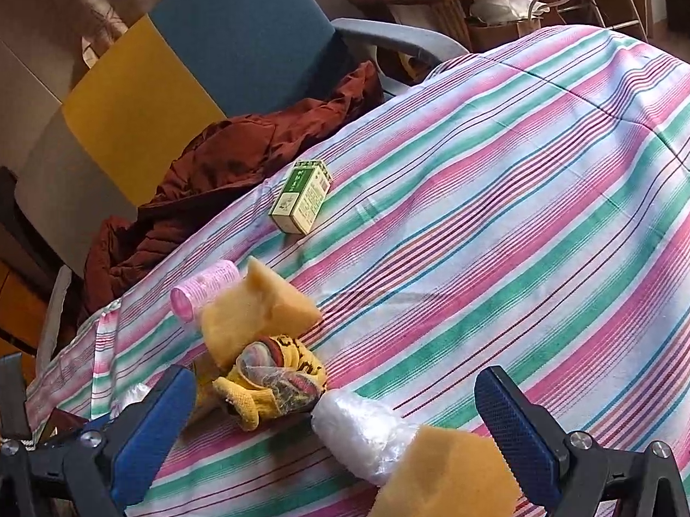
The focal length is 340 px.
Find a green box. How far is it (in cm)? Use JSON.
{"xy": [301, 198], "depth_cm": 29.9}
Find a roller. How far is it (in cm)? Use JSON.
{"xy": [206, 291], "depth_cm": 25.8}
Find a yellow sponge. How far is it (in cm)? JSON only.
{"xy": [439, 493], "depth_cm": 10.7}
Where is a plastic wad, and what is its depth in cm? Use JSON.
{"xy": [364, 432], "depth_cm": 15.8}
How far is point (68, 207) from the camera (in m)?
0.80
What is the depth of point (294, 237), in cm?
32.0
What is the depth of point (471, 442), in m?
0.12
